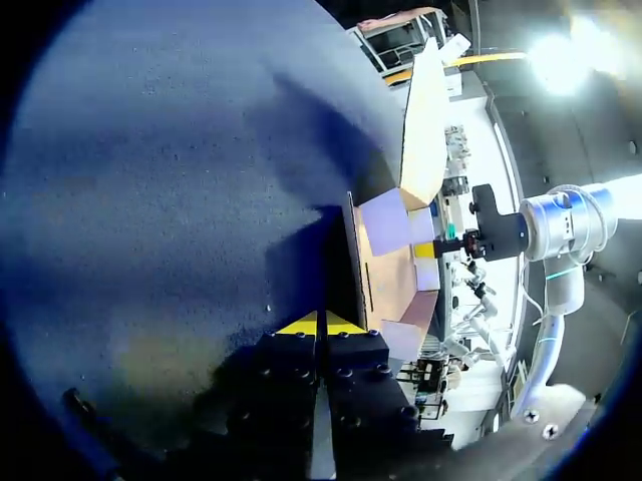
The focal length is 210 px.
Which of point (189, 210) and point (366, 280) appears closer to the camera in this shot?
point (189, 210)

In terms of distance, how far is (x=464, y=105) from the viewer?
333.3cm

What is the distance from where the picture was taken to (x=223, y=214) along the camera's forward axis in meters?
0.075

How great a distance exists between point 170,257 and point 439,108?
0.267 metres

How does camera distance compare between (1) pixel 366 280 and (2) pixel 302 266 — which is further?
(1) pixel 366 280

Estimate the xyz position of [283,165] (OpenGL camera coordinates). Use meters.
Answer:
(-0.021, 0.037, -0.107)

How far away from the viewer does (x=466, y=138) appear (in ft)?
12.197

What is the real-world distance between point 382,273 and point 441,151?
0.188 m

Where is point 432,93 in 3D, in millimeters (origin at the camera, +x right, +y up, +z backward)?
(100, 129, -142)

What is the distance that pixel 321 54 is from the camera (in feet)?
0.581

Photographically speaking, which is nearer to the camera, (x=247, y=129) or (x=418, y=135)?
(x=247, y=129)

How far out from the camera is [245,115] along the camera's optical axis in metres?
0.088

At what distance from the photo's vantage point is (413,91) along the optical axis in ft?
0.340

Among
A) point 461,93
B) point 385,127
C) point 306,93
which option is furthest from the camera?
point 461,93

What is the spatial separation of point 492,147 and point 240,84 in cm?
550.4

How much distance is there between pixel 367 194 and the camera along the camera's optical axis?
0.652 ft

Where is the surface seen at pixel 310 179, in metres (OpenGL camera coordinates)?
(-0.007, 0.034, -0.126)

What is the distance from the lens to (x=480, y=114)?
3.388 meters

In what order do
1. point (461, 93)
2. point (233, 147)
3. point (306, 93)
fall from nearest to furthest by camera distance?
point (233, 147) < point (306, 93) < point (461, 93)

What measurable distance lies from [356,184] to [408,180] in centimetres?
4.6

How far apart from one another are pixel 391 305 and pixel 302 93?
213mm

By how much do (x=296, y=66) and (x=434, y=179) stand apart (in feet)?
0.706

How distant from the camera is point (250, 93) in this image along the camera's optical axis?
0.091m
